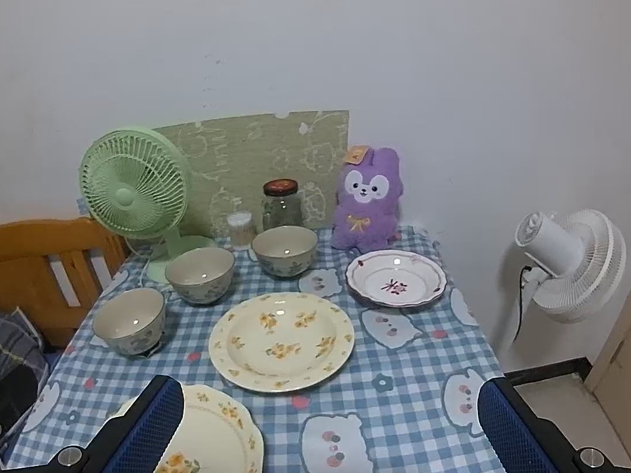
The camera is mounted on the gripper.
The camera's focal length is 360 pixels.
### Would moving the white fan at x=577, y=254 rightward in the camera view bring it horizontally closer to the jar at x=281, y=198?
no

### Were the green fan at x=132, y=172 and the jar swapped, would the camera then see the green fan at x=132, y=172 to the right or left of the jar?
right

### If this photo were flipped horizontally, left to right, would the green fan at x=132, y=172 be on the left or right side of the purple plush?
right

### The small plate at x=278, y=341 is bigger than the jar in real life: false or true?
true

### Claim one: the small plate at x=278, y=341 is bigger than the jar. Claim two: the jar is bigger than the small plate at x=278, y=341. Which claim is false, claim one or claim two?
claim two

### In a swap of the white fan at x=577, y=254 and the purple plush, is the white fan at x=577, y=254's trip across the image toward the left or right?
left

